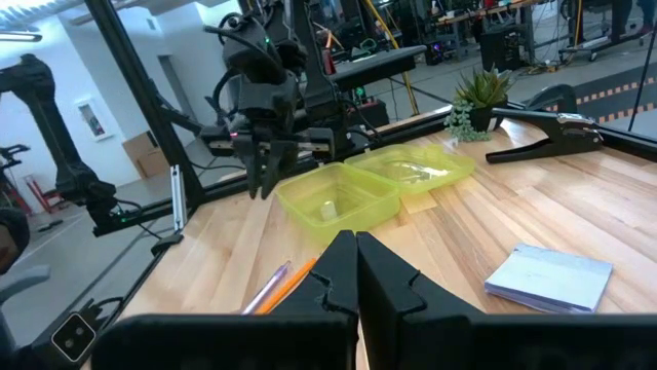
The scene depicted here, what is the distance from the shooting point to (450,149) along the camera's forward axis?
622 mm

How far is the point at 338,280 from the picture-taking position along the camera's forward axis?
2.81 inches

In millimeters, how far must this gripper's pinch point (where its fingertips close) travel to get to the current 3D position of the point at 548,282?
257

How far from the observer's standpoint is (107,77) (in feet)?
14.532

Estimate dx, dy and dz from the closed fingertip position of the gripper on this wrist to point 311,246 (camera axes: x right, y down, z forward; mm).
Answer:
(-30, 64, 354)

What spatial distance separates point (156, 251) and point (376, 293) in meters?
0.632

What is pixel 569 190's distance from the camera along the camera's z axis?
1.297ft

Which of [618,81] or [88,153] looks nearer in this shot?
[618,81]

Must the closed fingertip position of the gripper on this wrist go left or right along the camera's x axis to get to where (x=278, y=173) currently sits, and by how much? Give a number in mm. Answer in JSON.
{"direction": "left", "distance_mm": 72}

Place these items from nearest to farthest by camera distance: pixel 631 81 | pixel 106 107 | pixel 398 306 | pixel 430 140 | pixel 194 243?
pixel 398 306, pixel 194 243, pixel 430 140, pixel 631 81, pixel 106 107

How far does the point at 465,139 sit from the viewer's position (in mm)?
632

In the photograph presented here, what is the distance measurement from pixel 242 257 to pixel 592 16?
4.996m

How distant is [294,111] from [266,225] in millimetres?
212

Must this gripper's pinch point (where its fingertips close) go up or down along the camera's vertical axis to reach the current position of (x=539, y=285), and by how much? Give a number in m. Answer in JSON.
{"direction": "down", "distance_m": 0.065}

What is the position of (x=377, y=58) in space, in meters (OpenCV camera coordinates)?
(0.186, -0.458, 1.182)

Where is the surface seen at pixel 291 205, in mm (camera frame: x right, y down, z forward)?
(-55, 29, 531)

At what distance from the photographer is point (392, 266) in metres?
0.078

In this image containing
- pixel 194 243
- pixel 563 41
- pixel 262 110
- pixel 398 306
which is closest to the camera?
pixel 398 306

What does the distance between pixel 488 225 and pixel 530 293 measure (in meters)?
0.126

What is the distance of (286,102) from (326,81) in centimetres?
28.5

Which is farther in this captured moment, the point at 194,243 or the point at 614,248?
the point at 194,243

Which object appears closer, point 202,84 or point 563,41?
point 563,41

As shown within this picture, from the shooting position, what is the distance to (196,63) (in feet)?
15.182

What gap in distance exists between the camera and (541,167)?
18.19 inches

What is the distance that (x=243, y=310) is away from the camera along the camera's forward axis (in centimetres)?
38.2

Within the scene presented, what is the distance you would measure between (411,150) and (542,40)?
14.999ft

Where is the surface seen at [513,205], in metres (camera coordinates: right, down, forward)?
(0.231, 0.023, 0.405)
